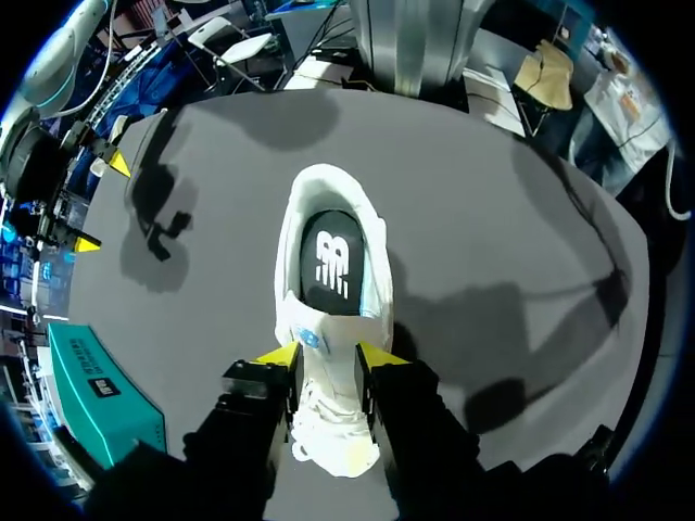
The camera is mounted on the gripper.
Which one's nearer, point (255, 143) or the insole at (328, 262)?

insole at (328, 262)

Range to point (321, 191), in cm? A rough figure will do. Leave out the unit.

16

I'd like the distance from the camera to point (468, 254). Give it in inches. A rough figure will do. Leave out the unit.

9

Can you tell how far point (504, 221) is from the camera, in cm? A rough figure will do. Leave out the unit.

23

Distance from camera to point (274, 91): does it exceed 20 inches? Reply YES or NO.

NO

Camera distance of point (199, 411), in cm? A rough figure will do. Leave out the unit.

23

